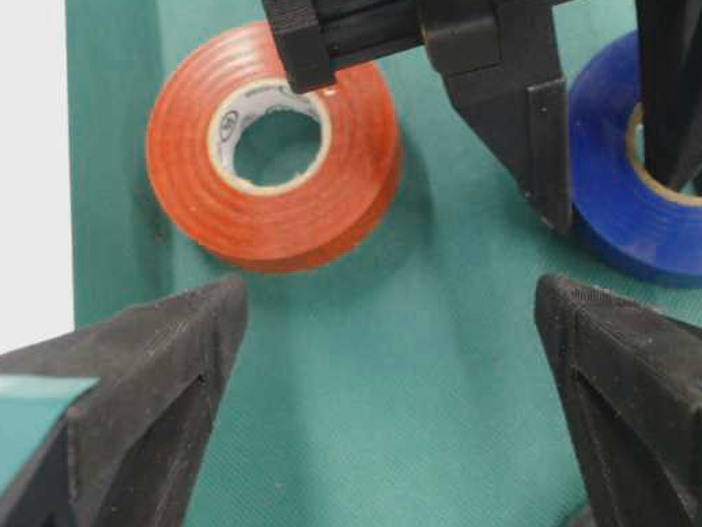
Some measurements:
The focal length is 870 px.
<question>the camera and the point at (132, 432) more than 60mm apart? Write 1 for yes and 0 for no.</question>
<answer>1</answer>
<question>Give an estimate of the distance between the point at (561, 474) and the point at (49, 362). Report lengths in mm. Reply in plain English.</question>
<answer>Somewhere around 162mm.</answer>
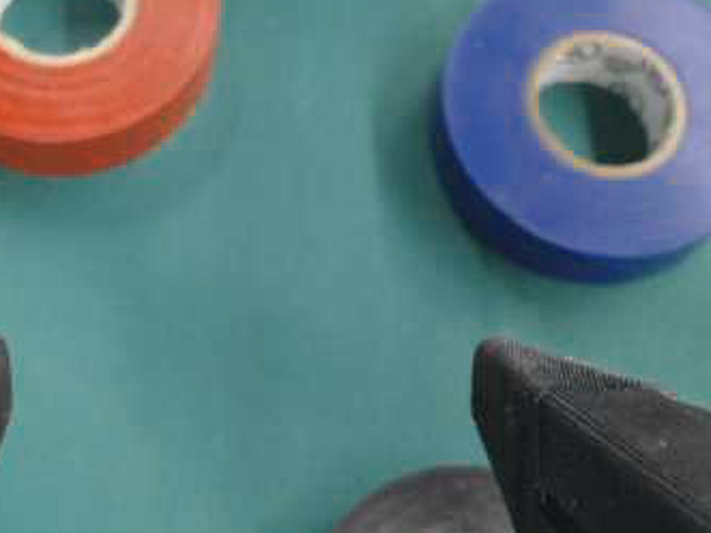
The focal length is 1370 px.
<question>the camera and the point at (200, 228) more than 220mm apart? Write 1 for yes and 0 for no.</question>
<answer>1</answer>
<question>Give an estimate of the distance between the point at (200, 228) and the point at (424, 306). Report lengths in mm. Reply in plain English.</question>
<answer>Somewhere around 54mm.</answer>
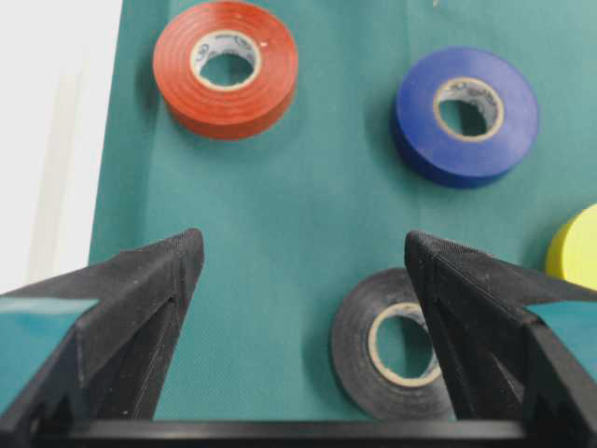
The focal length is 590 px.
<question>the camera and the point at (181, 306) more than 100mm apart? Write 1 for yes and 0 for no.</question>
<answer>1</answer>
<question>Give an estimate of the distance between the point at (433, 280) and the point at (421, 45). Report lengths in mm. Reply in plain English.</question>
<answer>Somewhere around 234mm.</answer>
